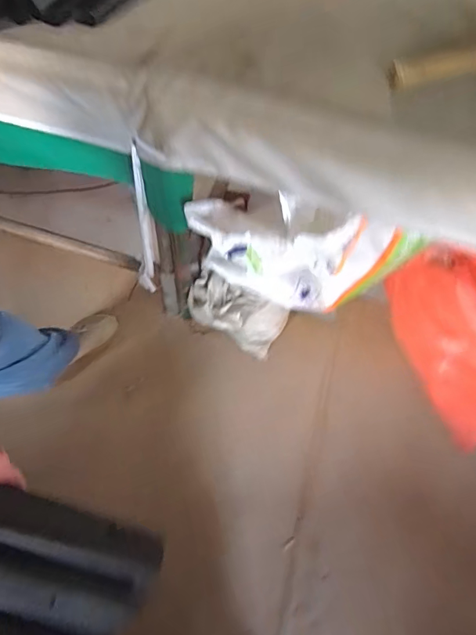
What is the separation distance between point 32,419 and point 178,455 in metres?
0.363

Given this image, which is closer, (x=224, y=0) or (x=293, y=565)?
(x=224, y=0)

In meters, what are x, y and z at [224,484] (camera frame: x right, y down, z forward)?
(-0.032, 0.384, 1.073)

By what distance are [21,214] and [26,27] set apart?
0.765 meters

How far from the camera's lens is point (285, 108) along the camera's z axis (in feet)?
1.873

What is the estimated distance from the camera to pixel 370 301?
119.9 centimetres

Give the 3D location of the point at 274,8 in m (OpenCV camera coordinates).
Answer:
(0.061, -0.519, 0.651)

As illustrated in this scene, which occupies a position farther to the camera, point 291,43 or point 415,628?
point 415,628

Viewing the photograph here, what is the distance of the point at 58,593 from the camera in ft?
1.385

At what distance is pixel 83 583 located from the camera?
42.9cm

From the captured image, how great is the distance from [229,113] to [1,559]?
0.572m

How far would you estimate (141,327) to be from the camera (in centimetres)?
121.3

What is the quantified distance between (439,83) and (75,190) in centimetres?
111.0

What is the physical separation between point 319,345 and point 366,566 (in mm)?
502

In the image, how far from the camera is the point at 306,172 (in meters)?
0.617

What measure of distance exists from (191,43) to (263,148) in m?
0.197

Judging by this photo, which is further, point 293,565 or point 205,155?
point 293,565

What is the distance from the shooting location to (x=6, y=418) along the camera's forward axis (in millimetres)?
1069

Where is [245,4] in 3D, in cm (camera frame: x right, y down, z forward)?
(1.3, -53.1, 65.8)

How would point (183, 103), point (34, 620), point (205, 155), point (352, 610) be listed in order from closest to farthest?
point (34, 620) < point (183, 103) < point (205, 155) < point (352, 610)

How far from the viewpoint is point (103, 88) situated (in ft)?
2.015

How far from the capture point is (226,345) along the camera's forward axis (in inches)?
46.59

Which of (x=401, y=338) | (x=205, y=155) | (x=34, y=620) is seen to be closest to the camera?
(x=34, y=620)
